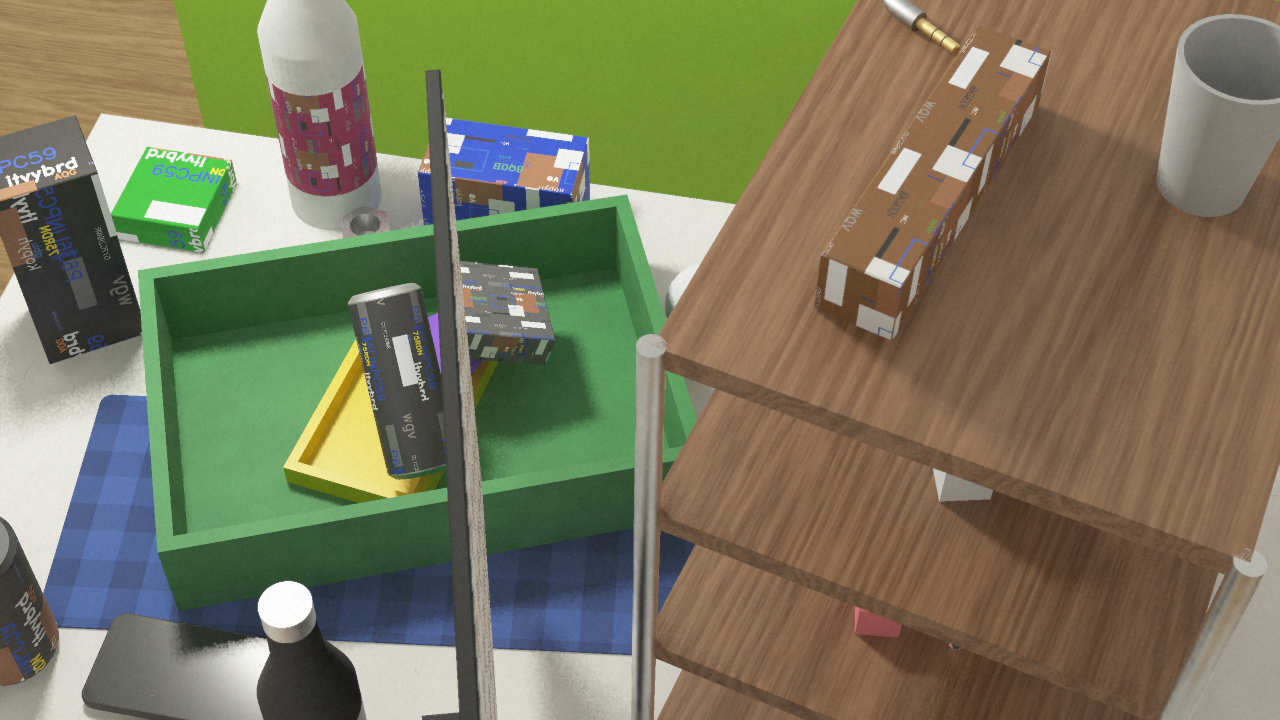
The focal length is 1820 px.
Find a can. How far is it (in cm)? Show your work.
Position in the image: (401, 378)
Endpoints: (383, 289), (425, 475)
Apparent size = sqrt((425 - 383)**2 + (475 - 289)**2) = 191 px
Real size ~ 13.4 cm
Distance = focal length * real size / apparent size = 1820 * 13.4 / 191 = 127.7 cm
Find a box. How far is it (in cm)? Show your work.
Position in the image: (174, 199)
Endpoints: (123, 190), (224, 207)
Apparent size = sqrt((224 - 123)**2 + (207 - 190)**2) = 102 px
Real size ~ 8.3 cm
Distance = focal length * real size / apparent size = 1820 * 8.3 / 102 = 148.1 cm
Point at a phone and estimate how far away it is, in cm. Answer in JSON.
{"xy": [176, 671], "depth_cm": 123.8}
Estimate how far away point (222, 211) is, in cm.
152.0
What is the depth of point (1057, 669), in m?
0.925
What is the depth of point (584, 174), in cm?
148.0
